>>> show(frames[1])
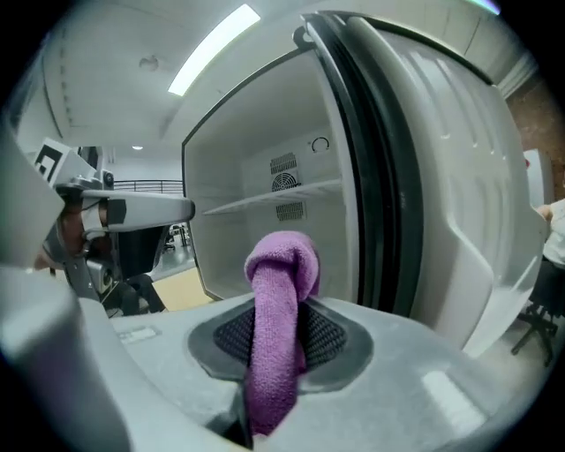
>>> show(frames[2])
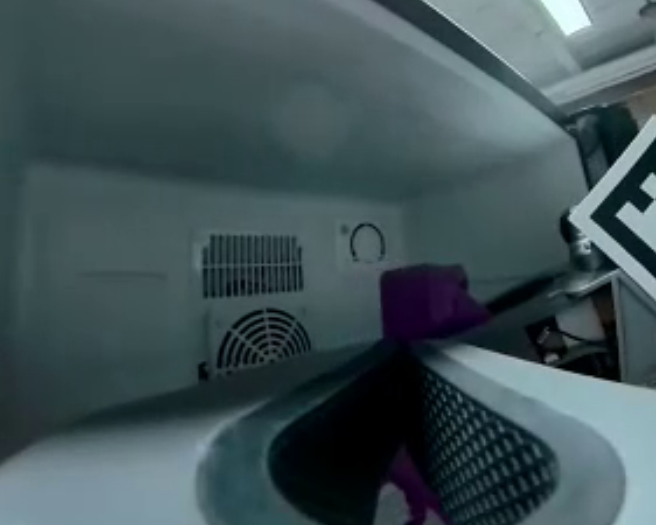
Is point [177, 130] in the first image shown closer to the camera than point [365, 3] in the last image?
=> nope
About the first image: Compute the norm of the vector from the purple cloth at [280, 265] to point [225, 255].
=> around 36.8 cm
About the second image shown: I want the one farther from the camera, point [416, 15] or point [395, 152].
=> point [395, 152]
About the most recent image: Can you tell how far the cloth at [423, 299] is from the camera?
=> around 21.2 cm
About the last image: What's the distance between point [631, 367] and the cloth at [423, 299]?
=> around 11.8 cm
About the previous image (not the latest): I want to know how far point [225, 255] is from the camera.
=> around 39.1 cm
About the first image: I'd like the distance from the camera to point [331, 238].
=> around 33.8 cm
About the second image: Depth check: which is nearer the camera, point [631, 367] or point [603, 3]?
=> point [631, 367]
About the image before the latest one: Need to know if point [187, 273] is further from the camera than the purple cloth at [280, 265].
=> yep
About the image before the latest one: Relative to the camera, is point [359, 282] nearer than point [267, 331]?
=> nope
